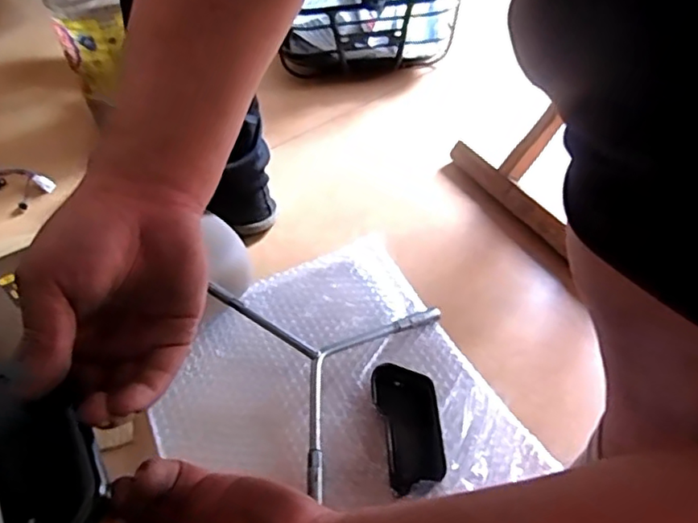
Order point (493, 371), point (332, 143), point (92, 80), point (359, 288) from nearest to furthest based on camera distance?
point (493, 371), point (359, 288), point (92, 80), point (332, 143)

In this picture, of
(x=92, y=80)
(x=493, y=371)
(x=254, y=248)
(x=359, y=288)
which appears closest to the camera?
(x=493, y=371)

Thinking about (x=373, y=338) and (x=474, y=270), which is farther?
(x=474, y=270)

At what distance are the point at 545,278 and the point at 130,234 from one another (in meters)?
0.47

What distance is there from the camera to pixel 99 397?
292mm

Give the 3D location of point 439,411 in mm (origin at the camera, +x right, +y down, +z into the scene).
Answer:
(81, 134, 523)

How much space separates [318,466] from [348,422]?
55 millimetres

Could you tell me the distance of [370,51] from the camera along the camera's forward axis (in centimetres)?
90.6

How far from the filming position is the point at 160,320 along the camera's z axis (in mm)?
331

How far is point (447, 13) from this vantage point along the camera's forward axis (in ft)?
3.04

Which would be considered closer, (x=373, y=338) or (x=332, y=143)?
(x=373, y=338)

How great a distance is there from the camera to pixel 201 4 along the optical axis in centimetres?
32.9

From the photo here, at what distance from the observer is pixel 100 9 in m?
0.72

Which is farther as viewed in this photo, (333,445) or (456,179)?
(456,179)

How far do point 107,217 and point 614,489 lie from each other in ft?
0.87

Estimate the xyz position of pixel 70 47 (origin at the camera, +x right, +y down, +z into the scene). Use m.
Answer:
(-0.363, -0.280, 0.747)

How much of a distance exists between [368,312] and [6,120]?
2.308 feet

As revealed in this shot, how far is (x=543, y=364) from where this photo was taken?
0.57 meters

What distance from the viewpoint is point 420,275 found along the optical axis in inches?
26.31

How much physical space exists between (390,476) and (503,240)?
32.1 cm

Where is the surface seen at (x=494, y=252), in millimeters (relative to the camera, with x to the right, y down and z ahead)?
(165, -10, 671)

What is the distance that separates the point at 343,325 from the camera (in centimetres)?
59.8

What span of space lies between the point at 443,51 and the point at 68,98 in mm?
625
